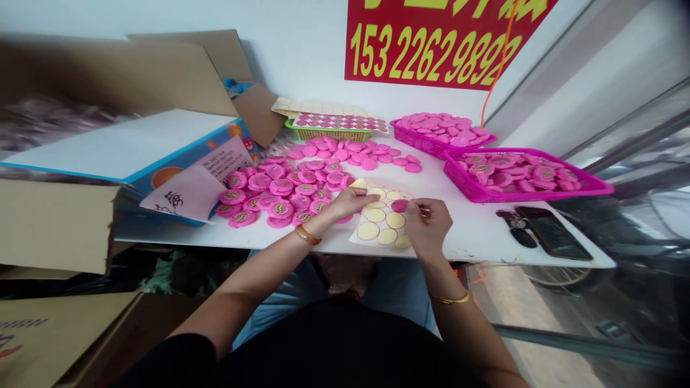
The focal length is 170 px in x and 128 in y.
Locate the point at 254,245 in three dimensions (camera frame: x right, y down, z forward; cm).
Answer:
(-19.9, 14.6, 35.6)

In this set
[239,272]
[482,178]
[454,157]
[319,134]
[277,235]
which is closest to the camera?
[239,272]

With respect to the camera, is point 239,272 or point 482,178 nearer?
point 239,272

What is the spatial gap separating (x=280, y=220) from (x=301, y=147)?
39.6 centimetres

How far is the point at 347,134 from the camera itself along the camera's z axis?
0.664 metres

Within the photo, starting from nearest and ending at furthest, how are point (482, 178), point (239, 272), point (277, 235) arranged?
1. point (239, 272)
2. point (277, 235)
3. point (482, 178)

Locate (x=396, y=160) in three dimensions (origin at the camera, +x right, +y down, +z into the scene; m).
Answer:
(0.170, -0.152, 0.607)

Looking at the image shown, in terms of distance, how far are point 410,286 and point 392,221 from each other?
29.7 cm

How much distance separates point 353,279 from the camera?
0.946m

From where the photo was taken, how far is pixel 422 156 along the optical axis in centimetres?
66.1

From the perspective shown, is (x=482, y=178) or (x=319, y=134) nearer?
(x=482, y=178)

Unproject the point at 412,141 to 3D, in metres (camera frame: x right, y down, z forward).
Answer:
(0.260, -0.279, 0.697)

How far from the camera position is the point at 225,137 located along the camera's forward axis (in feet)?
1.299

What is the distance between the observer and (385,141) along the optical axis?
0.745 metres

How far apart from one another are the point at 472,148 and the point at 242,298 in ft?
2.452

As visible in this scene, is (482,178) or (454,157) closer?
(482,178)

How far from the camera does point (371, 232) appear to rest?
28.8 cm

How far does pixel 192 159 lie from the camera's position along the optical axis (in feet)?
1.055

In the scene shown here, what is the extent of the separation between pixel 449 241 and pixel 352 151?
0.456 m

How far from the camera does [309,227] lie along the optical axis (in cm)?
30.0

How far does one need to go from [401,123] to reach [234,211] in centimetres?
69.8

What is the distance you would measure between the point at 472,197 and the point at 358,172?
344 mm

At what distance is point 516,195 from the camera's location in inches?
15.96
